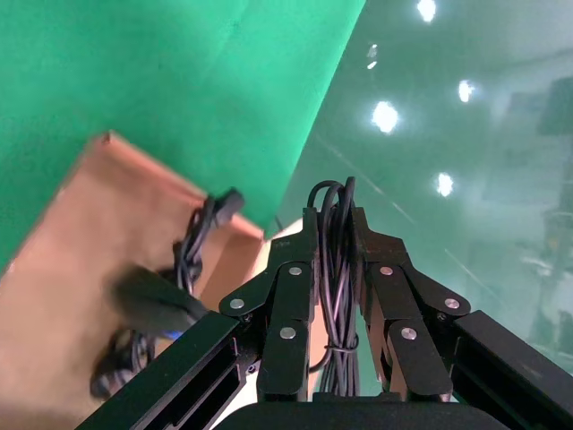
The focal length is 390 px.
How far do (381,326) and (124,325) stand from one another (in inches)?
12.33

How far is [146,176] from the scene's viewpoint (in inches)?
13.91

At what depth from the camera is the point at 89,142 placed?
32.4 cm

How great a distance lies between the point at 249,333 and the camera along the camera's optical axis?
0.10 meters

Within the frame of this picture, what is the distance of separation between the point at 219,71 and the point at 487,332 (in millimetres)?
365

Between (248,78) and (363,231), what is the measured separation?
0.32 metres

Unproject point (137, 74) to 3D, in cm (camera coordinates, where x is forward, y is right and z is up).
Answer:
(34.3, -12.7, 12.0)

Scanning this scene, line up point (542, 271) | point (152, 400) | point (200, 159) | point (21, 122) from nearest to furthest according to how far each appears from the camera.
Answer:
point (152, 400), point (21, 122), point (200, 159), point (542, 271)

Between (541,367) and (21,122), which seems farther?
(21,122)

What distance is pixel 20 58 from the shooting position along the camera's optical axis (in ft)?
0.96

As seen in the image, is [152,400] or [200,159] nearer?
[152,400]

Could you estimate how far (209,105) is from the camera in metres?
0.39

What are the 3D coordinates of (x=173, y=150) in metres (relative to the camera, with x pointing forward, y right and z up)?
(0.369, -0.104, 0.060)

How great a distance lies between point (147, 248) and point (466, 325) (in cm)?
31.9

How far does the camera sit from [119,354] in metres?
0.35

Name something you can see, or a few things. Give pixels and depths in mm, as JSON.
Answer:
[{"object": "mouse", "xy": [154, 300], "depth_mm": 346}]

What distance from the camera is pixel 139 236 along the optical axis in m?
0.35

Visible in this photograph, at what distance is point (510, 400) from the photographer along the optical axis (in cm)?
8.0
